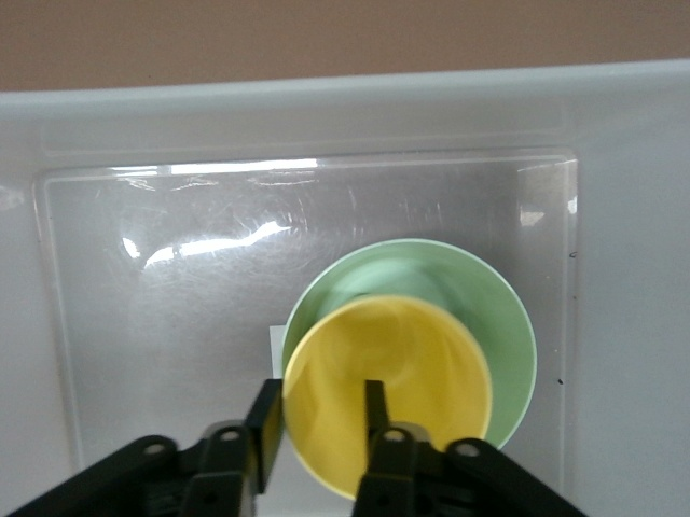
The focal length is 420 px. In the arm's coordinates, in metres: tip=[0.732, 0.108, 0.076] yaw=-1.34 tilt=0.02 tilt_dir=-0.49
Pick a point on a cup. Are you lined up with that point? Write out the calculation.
Cup: pixel (411, 377)
Going straight down, the gripper lands at: (322, 419)
Gap right in the picture ≈ 0.042 m
Gap up in the picture ≈ 0.004 m
Picture right, in the arm's axes = (cos(yaw), sin(yaw)) = (cos(-1.34), sin(-1.34)) = (0.229, -0.973)
Picture up, in the arm's axes = (-sin(yaw), cos(yaw)) = (0.973, 0.229)
Move = gap right × picture right + gap up × picture up = 0.042 × (0.229, -0.973) + 0.004 × (0.973, 0.229) = (0.014, -0.040) m
Target = tip + move = (0.732, 0.108) + (0.014, -0.040) = (0.746, 0.068) m
Length of the move = √(0.014² + (-0.040)²) = 0.042 m
Lined up (within 0.02 m)? 0.042 ≥ 0.02, so no
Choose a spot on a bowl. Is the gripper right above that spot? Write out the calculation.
Bowl: pixel (473, 292)
Going straight down, the gripper lands at: (322, 419)
Gap right in the picture ≈ 0.076 m
Gap up in the picture ≈ 0.043 m
Picture right, in the arm's axes = (cos(yaw), sin(yaw)) = (cos(-1.34), sin(-1.34)) = (0.229, -0.973)
Picture up, in the arm's axes = (-sin(yaw), cos(yaw)) = (0.973, 0.229)
Move = gap right × picture right + gap up × picture up = 0.076 × (0.229, -0.973) + 0.043 × (0.973, 0.229) = (0.059, -0.064) m
Target = tip + move = (0.732, 0.108) + (0.059, -0.064) = (0.791, 0.044) m
Length of the move = √(0.059² + (-0.064)²) = 0.087 m
Lined up (within 0.02 m)? 0.087 ≥ 0.02, so no
